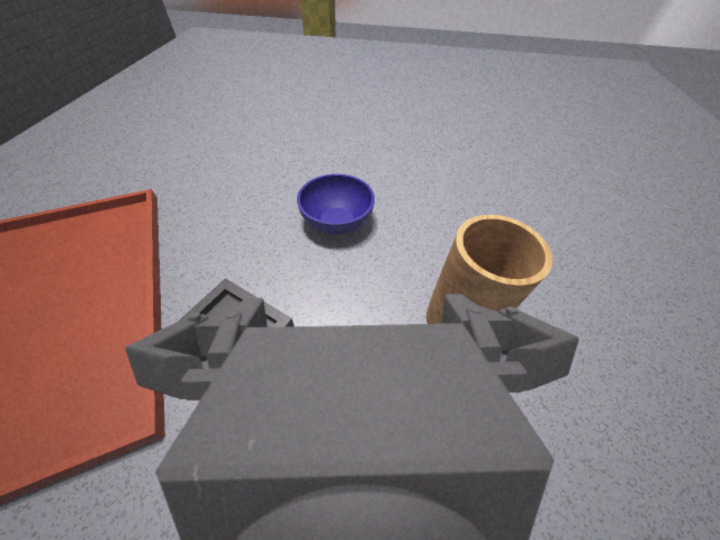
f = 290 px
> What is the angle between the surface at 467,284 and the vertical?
0°
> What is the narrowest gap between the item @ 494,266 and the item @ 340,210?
10 cm
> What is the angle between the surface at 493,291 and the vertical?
0°
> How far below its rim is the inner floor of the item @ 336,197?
3 cm
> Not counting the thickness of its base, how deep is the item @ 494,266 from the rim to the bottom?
10 cm
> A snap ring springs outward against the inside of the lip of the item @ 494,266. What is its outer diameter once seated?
5 cm
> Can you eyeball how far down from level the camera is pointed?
53°
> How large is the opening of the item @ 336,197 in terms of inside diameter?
8 cm
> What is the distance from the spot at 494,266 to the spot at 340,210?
19 cm
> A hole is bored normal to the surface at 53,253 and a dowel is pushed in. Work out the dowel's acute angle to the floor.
90°
